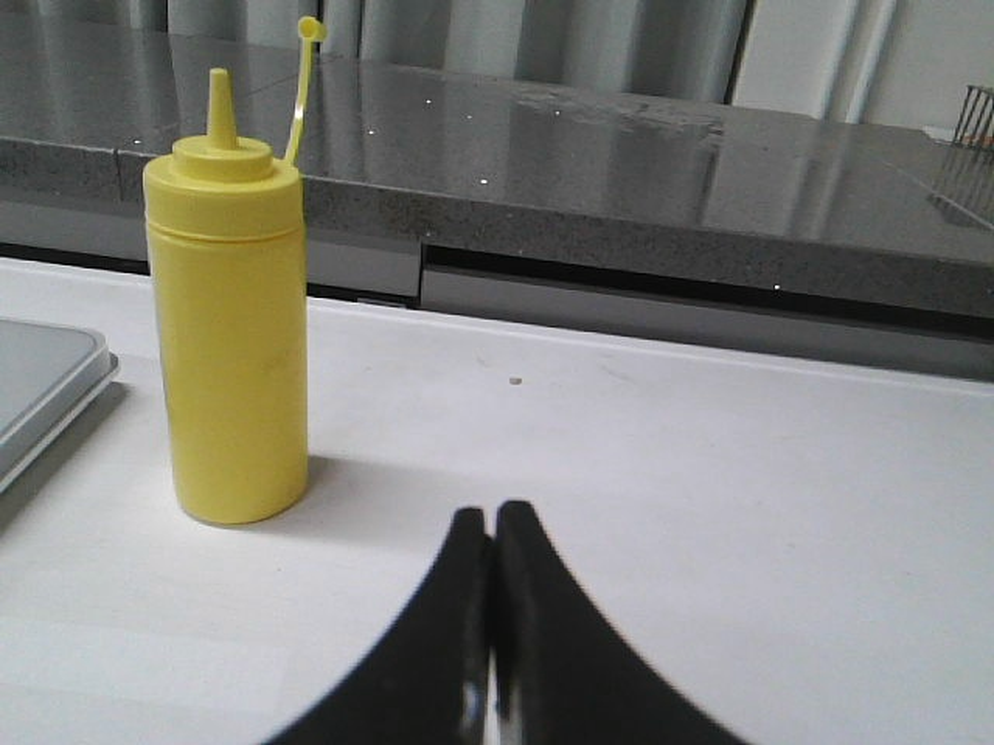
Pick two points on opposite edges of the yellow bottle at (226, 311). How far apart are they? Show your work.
Actual size ≈ 18.3 cm
Edges: (218, 522), (234, 111)
Apparent size = sqrt((234 - 218)^2 + (522 - 111)^2) = 411 px
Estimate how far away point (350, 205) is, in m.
0.554
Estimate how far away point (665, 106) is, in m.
1.022
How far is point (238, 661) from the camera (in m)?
0.296
